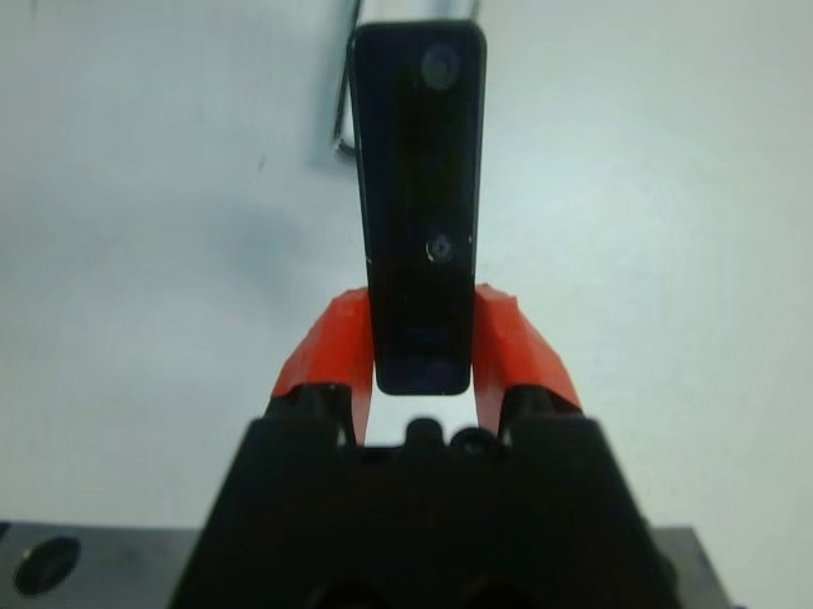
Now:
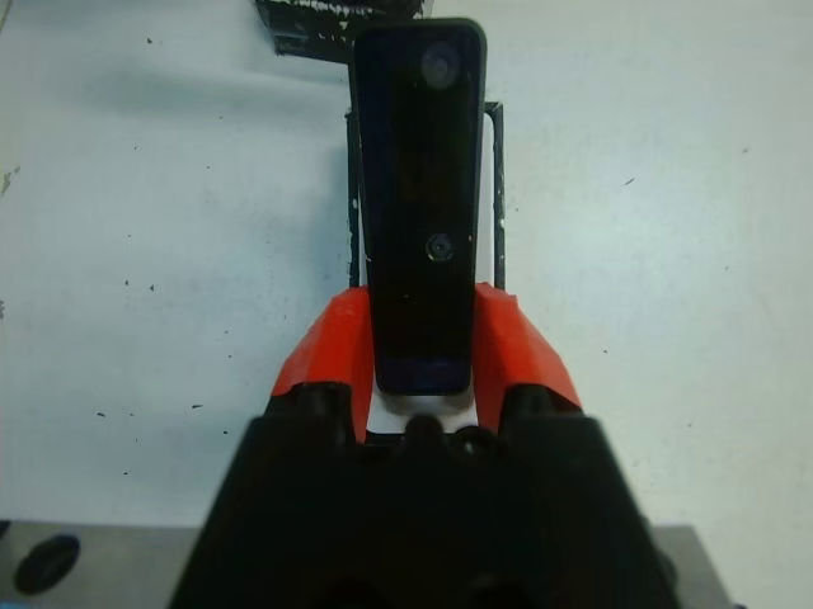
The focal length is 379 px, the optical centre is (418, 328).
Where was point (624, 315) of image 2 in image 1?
[549, 118]
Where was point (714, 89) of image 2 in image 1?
out of view
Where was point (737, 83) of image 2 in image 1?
out of view
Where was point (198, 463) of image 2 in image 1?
[200, 171]
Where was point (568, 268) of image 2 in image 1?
[515, 71]
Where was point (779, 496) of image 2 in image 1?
[630, 275]
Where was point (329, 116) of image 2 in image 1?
out of view
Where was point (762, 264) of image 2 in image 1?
[651, 102]
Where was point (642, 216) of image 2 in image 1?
[575, 44]
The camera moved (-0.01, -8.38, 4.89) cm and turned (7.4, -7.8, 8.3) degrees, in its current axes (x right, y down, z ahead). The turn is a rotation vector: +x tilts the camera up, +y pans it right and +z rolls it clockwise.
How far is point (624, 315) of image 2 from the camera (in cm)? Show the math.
Same point in image 1: (549, 118)
Lens distortion: small
Corrected for the turn = (549, 118) rotated by (-7.4, 7.8, -8.3) degrees = (570, 150)
Parallax in y = 150 − 315 = -165 px
Pixels from centre = 150 − 328 = -178 px
Depth = (focal length × move down − pixels from centre × move ahead) ÷ parallax = (379 × (-8.38) − (-178) × 4.89) ÷ (-165) = (-3176.02 − (-870.42)) ÷ (-165) = -2305.6 ÷ (-165) = 14.0 cm
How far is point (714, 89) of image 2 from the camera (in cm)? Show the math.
Same point in image 1: out of view, so can't triangulate
Estimated depth ≈ 13.8 cm
